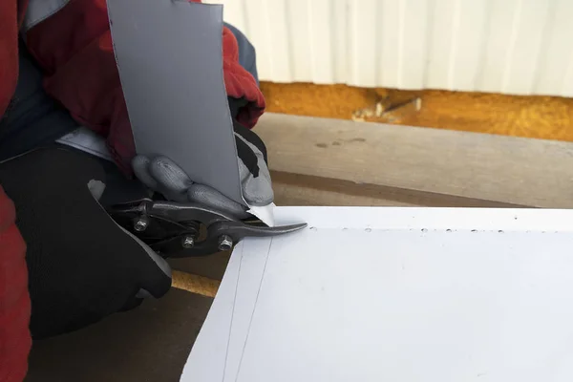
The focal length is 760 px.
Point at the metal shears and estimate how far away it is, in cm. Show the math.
Location: (187, 227)
Edges: (111, 216), (304, 227)
Size in the image = sqrt((304 - 111)^2 + (227 - 216)^2) = 193 px
Physical size ≈ 14.0 cm
Depth = focal length * physical size / size in the image = 760 * 14.0 / 193 = 55.1 cm
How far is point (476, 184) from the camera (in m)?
0.68
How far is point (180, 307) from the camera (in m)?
0.57
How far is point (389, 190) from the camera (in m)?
0.68
